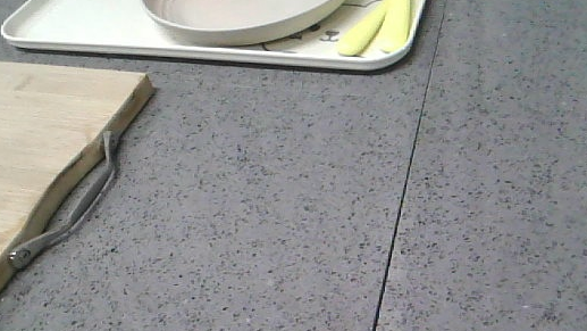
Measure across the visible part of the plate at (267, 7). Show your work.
True size: about 16.8 cm
Opposite edges: (145, 9), (335, 9)
Size in the image = 335 - 145 = 190 px
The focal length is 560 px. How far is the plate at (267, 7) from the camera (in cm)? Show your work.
Distance = focal length * true size / size in the image = 560 * 16.8 / 190 = 49.5 cm
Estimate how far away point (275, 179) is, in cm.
36.6
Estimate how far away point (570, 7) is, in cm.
46.0
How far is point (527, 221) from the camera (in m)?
0.32
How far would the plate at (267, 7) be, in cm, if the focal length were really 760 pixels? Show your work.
Distance = focal length * true size / size in the image = 760 * 16.8 / 190 = 67.2 cm
